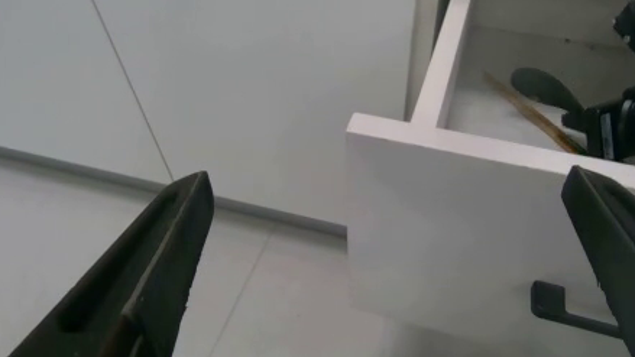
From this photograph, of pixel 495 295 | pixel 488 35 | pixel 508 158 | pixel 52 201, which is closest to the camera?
pixel 508 158

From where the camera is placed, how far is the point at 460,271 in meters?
0.304

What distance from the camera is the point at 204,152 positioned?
72.1 cm

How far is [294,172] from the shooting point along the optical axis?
694mm

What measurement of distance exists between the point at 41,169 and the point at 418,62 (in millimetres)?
844

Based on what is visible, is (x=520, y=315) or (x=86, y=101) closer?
(x=520, y=315)

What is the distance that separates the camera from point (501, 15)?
0.635 meters

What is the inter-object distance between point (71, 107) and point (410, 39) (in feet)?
1.747

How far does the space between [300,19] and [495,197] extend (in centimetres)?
33.3

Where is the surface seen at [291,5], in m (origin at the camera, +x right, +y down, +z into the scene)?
(-0.025, -0.177, 0.495)

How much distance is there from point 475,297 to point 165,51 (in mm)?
469

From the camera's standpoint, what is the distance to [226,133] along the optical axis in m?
0.675

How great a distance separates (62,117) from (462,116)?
60.8 cm

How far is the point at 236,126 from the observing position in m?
0.659

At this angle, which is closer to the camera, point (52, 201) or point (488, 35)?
point (488, 35)

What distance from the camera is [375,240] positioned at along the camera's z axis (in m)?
0.307

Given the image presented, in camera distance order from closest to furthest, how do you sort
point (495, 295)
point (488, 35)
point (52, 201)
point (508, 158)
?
1. point (508, 158)
2. point (495, 295)
3. point (488, 35)
4. point (52, 201)

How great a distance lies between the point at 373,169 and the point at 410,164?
0.021 metres

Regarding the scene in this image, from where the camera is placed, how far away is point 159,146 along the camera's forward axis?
74.7cm

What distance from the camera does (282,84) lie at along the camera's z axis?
576 millimetres

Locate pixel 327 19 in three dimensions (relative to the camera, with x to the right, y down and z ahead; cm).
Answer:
(1.1, -16.2, 49.3)

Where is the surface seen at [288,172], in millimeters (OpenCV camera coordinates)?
(-41, -7, 697)
